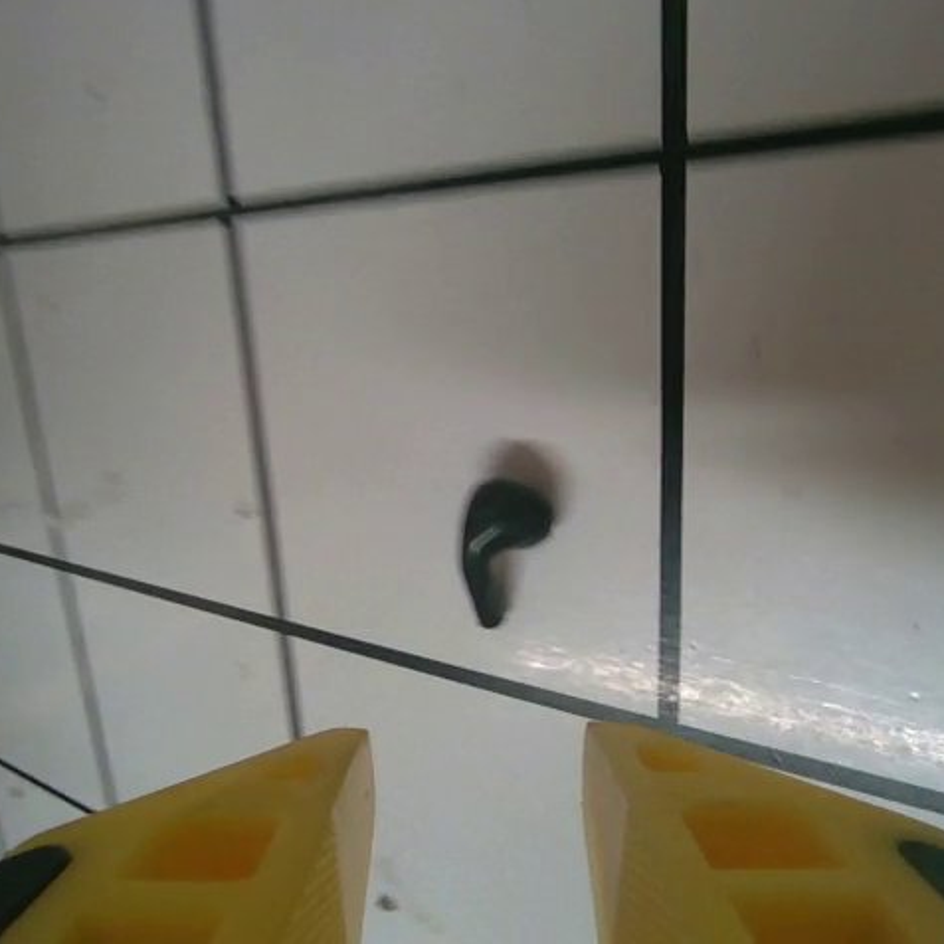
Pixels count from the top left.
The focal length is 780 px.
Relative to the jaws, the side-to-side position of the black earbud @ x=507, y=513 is 0.007 metres right.
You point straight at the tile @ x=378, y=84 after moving 0.017 metres left and 0.073 metres up.
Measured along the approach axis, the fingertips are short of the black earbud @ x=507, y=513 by 0.061 metres.
